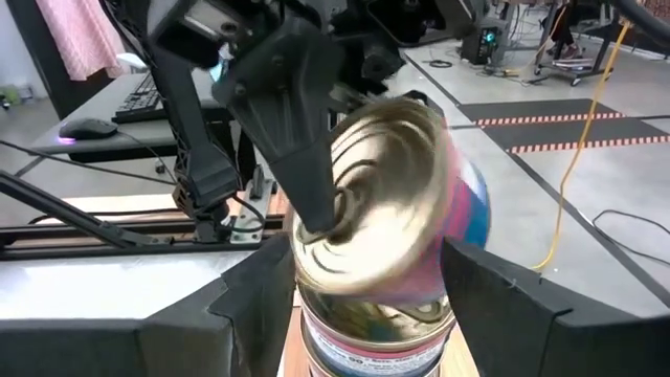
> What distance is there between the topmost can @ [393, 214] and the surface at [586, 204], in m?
2.45 m
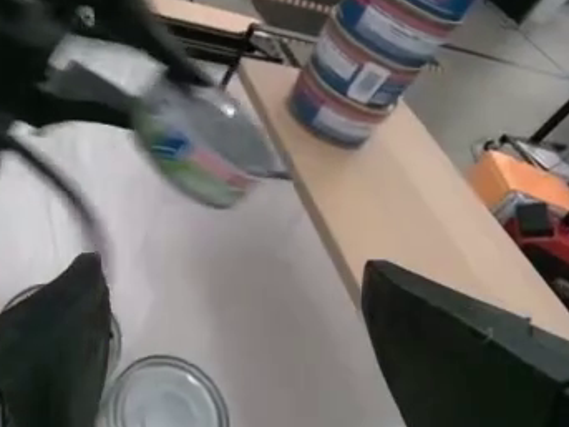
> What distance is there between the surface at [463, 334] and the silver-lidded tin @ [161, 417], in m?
0.31 m
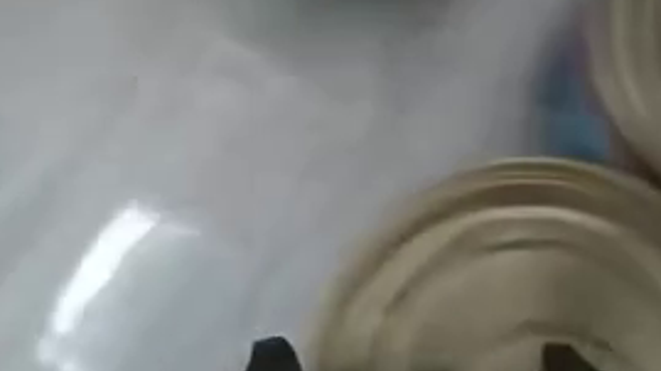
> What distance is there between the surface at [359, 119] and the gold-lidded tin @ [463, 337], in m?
0.07 m
